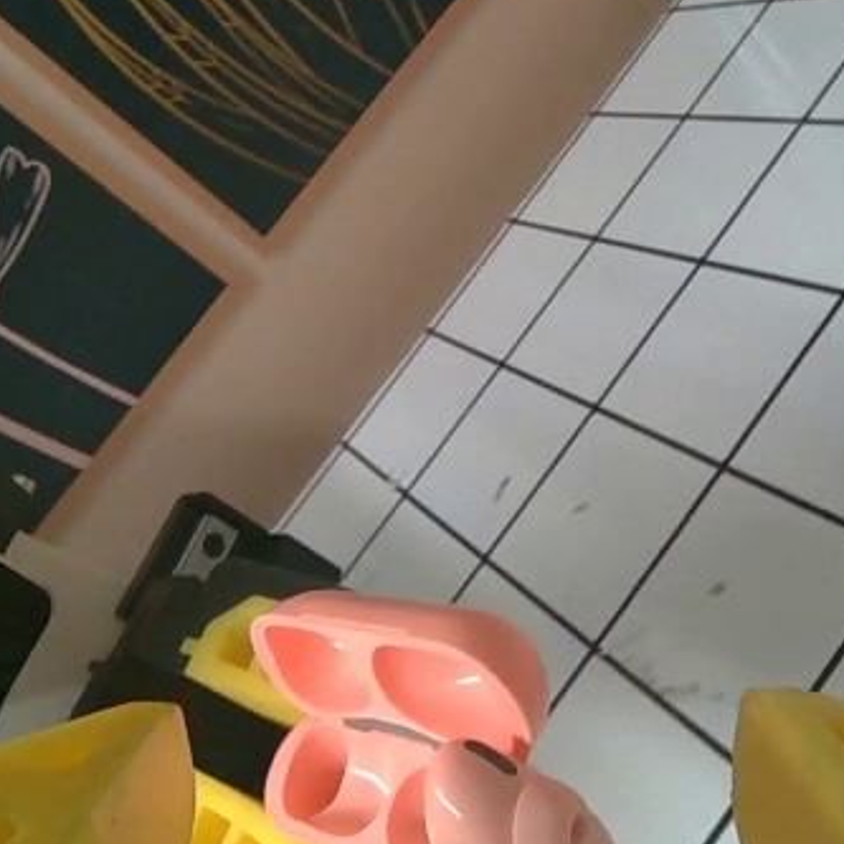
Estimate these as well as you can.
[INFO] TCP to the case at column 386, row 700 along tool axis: 5 cm.
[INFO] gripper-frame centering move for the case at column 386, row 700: Left by 1 cm, down by 4 cm.
